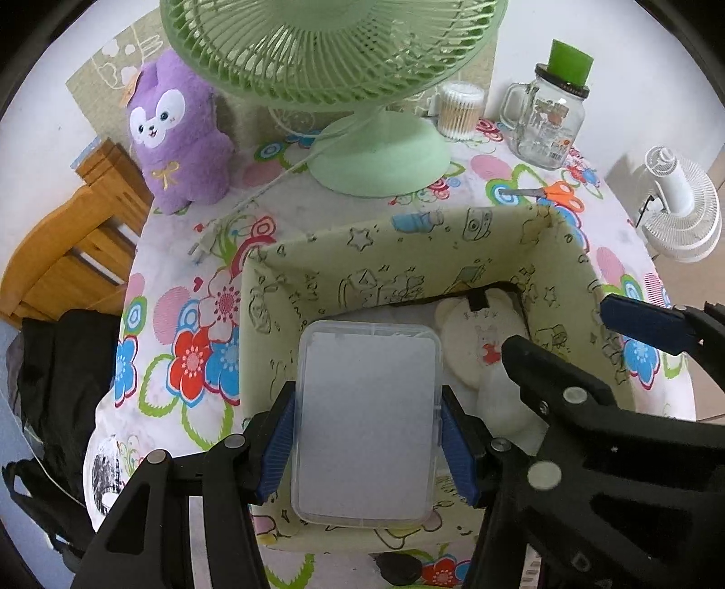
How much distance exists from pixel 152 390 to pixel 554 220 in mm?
371

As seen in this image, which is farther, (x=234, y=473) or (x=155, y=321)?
(x=155, y=321)

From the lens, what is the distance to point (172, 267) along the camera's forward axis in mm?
269

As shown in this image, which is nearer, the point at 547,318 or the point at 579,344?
the point at 579,344

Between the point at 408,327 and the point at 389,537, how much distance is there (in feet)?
0.29

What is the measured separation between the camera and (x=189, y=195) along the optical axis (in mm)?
276

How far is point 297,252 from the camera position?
0.471 feet

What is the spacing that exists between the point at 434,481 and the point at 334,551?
52 millimetres

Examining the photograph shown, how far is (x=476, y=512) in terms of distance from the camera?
0.10 meters

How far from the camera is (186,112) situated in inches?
7.69

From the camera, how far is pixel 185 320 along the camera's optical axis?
241 millimetres

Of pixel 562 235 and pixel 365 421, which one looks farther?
pixel 562 235

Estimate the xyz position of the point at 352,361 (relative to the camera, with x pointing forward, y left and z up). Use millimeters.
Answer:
(105, 5, -17)

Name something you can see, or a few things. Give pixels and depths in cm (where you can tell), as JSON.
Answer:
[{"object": "clear plastic case", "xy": [368, 424]}, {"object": "fabric storage box", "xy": [313, 254], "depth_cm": 14.6}]

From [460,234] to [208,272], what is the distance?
0.809 ft

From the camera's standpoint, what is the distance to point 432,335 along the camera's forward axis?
0.11 m

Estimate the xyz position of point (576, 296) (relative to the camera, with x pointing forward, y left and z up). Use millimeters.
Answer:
(134, -128, 12)

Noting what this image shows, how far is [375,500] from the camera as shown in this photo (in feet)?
0.29
